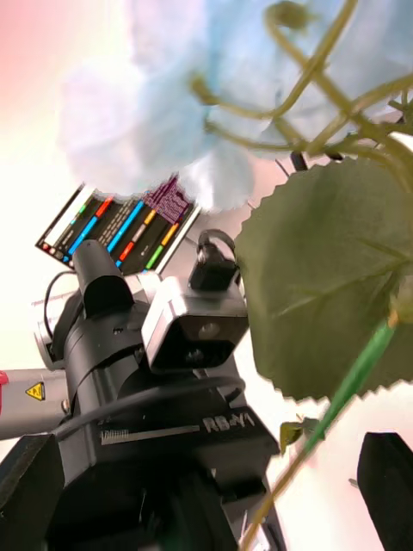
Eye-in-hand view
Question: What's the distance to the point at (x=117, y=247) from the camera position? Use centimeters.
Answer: approx. 188.8 cm

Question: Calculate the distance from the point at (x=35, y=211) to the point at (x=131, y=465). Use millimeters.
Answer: approx. 1952 mm

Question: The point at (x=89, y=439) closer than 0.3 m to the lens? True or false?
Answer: true

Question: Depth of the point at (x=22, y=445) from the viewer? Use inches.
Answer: approx. 3.5 in

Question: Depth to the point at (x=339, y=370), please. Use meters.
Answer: approx. 0.122 m

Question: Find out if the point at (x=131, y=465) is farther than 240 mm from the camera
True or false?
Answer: false

